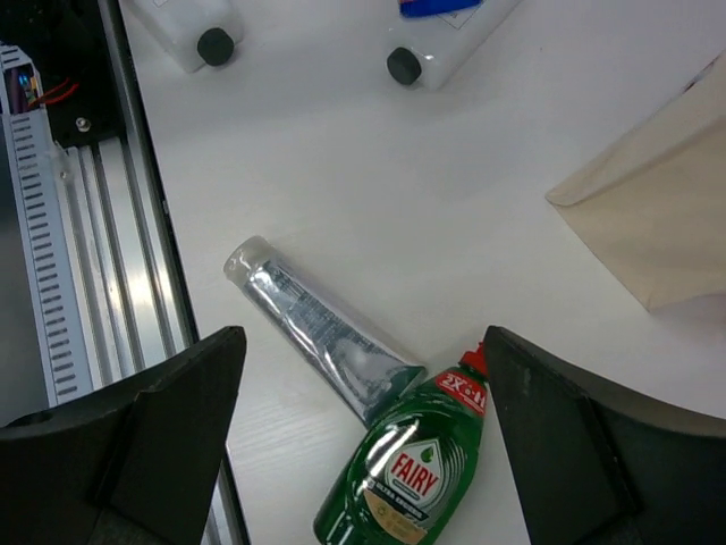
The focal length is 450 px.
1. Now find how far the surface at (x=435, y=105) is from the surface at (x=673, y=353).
337 millimetres
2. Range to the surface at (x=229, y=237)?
432 millimetres
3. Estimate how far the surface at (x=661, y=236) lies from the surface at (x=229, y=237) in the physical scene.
380 millimetres
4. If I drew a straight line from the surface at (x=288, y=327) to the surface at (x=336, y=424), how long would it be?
97 millimetres
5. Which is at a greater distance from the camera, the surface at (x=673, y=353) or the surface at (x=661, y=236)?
the surface at (x=673, y=353)
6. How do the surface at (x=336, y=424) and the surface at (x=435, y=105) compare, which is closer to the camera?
the surface at (x=336, y=424)
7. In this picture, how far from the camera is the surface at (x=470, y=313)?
419 millimetres
